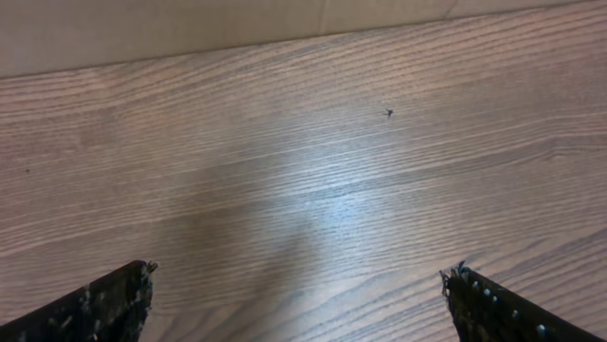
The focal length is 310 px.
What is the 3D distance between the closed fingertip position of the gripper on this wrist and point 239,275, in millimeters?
218

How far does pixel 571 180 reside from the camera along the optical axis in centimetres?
33.0

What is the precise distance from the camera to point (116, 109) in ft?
1.014

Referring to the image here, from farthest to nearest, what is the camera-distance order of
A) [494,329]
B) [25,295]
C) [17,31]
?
[25,295]
[17,31]
[494,329]

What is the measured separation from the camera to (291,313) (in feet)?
0.961

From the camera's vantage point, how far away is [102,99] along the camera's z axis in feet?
1.016

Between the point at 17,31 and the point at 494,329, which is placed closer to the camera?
the point at 494,329

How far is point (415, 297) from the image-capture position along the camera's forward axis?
0.991 ft

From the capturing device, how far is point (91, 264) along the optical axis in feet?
0.943

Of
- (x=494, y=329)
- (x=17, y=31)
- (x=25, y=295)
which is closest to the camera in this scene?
(x=494, y=329)

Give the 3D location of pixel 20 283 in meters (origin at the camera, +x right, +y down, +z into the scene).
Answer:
(-0.261, 0.103, 0.281)

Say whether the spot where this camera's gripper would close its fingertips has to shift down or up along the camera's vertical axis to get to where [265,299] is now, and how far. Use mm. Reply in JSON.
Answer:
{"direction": "down", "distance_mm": 88}

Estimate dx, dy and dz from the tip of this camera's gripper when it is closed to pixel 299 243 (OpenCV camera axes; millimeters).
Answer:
(-4, 37, 207)

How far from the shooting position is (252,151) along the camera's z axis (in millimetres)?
312

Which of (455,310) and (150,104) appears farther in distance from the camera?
(150,104)

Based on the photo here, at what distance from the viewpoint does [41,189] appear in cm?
29.4

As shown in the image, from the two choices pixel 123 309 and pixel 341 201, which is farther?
pixel 341 201

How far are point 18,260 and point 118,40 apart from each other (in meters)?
0.224

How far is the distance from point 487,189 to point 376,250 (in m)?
0.135

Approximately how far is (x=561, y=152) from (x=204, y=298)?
40.4 cm

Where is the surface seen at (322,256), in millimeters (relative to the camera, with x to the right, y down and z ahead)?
(18, 84, 302)

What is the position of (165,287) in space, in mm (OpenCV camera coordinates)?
(-131, 109, 289)

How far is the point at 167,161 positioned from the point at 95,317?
10.01 inches

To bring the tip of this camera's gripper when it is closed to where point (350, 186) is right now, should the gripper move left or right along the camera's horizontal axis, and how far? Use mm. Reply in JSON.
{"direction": "right", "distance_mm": 48}

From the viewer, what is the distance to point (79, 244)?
289 mm

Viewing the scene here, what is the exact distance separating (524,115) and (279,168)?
0.275 metres

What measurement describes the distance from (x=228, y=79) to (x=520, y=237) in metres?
0.345
